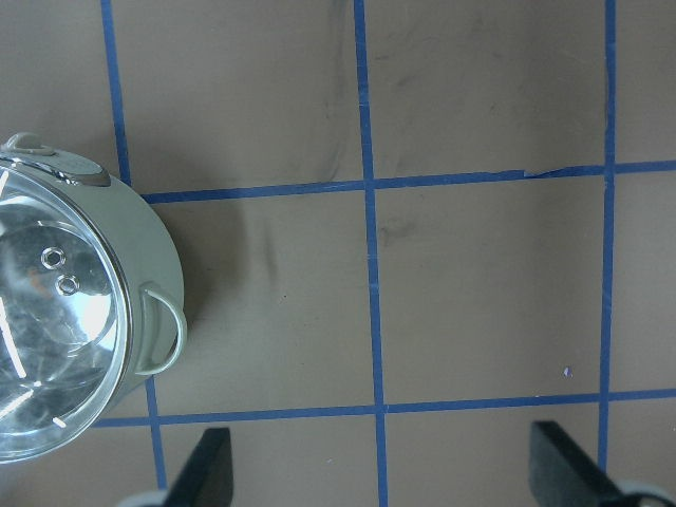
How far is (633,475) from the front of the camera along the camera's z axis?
0.526 metres

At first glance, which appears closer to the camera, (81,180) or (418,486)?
(81,180)

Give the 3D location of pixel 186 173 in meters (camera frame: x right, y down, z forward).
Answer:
(-0.158, -0.076, 0.488)

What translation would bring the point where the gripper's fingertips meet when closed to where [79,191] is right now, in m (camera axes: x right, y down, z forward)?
(-0.217, -0.106, 0.220)

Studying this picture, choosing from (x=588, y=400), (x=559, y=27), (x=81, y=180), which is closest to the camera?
(x=81, y=180)

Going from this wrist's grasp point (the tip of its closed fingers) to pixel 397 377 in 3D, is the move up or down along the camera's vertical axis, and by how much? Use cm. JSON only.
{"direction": "down", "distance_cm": 7.4}

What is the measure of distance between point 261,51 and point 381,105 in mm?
127

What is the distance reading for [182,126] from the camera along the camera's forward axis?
48.1 cm

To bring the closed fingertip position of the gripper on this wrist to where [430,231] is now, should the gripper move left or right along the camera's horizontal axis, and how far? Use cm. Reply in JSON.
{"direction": "right", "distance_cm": 7.6}

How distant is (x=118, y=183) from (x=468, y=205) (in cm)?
33.2

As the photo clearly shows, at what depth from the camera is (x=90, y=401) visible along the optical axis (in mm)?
389

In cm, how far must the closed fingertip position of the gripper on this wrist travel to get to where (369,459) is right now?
40.6

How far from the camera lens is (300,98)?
1.556 feet

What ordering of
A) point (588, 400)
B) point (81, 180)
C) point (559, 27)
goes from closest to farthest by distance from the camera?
point (81, 180) → point (559, 27) → point (588, 400)

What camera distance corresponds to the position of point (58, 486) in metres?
0.544

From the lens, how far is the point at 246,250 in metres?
0.498

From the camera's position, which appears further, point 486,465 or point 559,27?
point 486,465

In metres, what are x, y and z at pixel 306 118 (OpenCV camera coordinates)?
(-0.037, -0.128, 0.477)

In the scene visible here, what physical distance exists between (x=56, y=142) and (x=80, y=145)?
2.5 centimetres

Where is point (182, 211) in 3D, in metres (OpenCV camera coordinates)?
(-0.164, -0.039, 0.494)

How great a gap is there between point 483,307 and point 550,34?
10.70 inches

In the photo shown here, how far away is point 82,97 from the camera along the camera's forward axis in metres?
0.480

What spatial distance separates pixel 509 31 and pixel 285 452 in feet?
1.594

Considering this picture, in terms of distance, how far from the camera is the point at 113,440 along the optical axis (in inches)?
21.02

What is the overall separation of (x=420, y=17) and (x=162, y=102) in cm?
26.3

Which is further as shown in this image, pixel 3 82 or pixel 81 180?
pixel 3 82

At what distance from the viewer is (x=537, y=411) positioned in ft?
1.695
